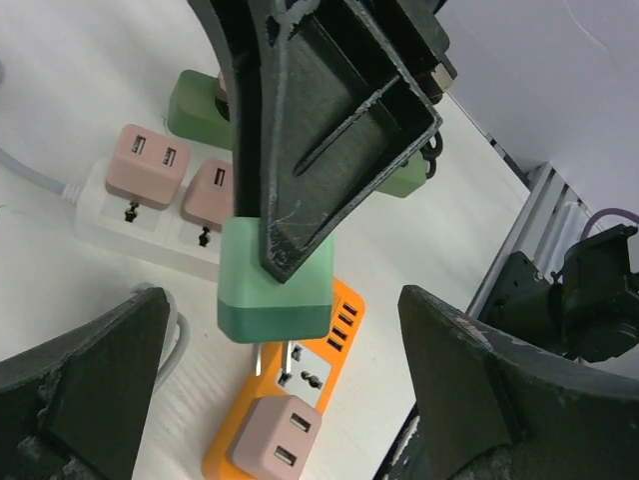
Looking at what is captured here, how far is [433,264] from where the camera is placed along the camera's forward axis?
0.440 metres

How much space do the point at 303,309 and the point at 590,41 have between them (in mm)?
577

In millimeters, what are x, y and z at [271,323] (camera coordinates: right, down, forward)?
(-17, 30, 153)

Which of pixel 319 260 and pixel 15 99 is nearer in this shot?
pixel 319 260

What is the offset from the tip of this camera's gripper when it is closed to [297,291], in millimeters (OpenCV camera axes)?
(4, 0, 8)

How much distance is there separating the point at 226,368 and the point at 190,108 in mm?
193

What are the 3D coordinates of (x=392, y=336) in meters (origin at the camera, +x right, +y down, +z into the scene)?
(0.063, 0.083, 0.378)

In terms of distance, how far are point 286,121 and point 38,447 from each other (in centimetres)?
11.3

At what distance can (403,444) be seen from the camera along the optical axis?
0.343 m

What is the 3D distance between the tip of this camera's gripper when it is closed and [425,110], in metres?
0.082

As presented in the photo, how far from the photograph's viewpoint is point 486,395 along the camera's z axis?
8.7 cm

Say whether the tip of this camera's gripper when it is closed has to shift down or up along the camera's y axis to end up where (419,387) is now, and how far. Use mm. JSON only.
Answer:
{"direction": "down", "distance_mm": 24}

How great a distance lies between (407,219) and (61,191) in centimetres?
31.2

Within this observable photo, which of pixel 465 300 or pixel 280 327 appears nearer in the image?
pixel 280 327

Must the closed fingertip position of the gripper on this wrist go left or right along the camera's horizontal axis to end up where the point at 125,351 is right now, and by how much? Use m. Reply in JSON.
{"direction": "left", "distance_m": 0.037}

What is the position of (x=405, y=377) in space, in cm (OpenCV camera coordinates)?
(7.2, 11.6, 36.9)

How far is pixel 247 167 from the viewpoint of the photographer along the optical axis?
0.566 feet

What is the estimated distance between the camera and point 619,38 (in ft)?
1.741

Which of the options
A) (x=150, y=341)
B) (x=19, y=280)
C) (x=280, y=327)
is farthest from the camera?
(x=19, y=280)

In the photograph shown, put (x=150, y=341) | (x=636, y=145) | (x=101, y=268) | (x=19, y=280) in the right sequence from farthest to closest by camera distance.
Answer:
1. (x=636, y=145)
2. (x=101, y=268)
3. (x=19, y=280)
4. (x=150, y=341)

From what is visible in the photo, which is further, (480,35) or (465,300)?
(480,35)

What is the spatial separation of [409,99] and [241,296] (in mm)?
91

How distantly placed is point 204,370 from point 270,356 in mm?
45

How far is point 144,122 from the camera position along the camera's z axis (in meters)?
0.328

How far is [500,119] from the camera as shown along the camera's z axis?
2.145ft

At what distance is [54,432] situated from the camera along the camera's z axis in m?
0.073

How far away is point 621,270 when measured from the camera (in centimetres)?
33.9
